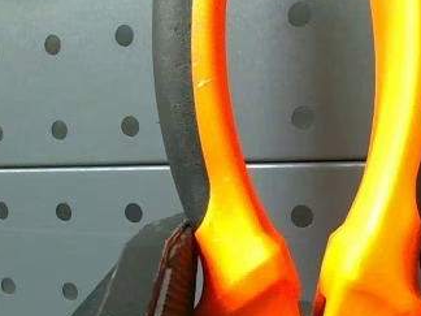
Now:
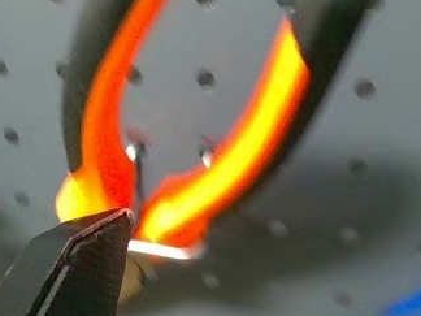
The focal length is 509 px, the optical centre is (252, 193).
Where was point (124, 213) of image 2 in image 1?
on the gripper
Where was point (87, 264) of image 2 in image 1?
on the gripper
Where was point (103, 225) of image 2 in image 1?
on the gripper
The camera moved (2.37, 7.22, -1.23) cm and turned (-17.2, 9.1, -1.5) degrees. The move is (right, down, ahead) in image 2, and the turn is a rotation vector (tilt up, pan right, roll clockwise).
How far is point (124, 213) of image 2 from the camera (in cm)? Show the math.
In image 1: it moves with the camera, so can't triangulate
Depth by eye ~ 9.8 cm
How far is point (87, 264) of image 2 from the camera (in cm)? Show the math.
In image 1: it moves with the camera, so can't triangulate
Depth by eye ~ 7.8 cm
